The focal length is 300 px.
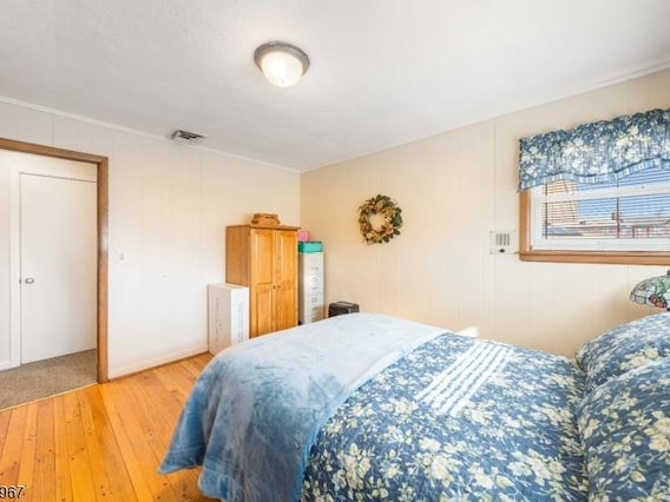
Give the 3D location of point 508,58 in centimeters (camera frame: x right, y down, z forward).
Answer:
(109, -120, 185)

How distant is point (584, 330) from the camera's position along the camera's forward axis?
2198 mm

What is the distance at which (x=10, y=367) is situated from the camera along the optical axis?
3.17m

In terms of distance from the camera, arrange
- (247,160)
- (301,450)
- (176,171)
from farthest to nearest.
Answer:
(247,160) → (176,171) → (301,450)

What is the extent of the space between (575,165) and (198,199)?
3593mm

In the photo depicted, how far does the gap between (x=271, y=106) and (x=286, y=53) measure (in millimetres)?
779

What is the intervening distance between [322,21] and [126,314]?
10.0 feet

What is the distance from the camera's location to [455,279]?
114 inches

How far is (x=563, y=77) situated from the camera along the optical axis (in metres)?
2.05

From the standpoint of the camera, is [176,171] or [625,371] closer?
[625,371]

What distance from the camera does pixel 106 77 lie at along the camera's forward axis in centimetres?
205

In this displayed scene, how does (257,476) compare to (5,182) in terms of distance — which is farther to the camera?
(5,182)

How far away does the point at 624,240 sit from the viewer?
2085 mm

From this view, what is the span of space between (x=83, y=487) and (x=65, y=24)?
8.09ft

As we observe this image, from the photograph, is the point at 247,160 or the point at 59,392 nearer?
the point at 59,392

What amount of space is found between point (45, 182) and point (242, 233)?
223 centimetres

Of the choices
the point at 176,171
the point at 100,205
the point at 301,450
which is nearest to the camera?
the point at 301,450

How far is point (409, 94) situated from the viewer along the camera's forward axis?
2295mm

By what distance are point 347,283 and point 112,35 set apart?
3.12 meters

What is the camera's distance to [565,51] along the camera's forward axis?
178 cm

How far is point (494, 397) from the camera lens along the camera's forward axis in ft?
3.88

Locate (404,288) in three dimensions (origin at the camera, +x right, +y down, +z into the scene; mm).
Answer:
(770, 411, 3321)

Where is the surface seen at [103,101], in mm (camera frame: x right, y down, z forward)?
(-1840, -1187, 2404)
